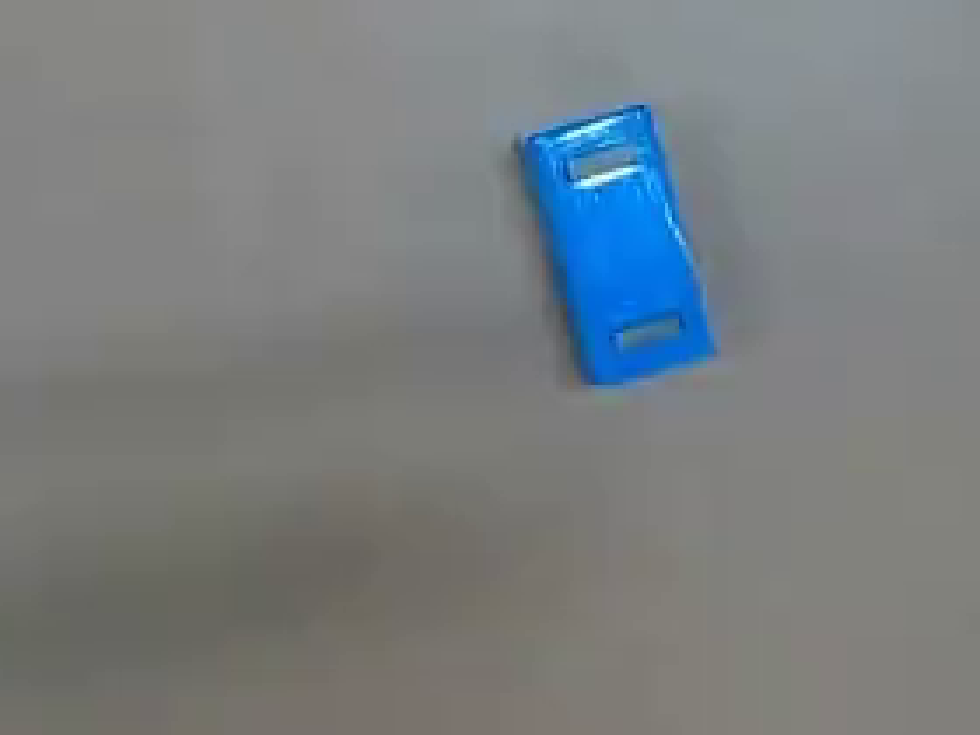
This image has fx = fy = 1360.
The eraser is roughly 2.2 inches across.
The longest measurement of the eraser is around 4.3 inches.
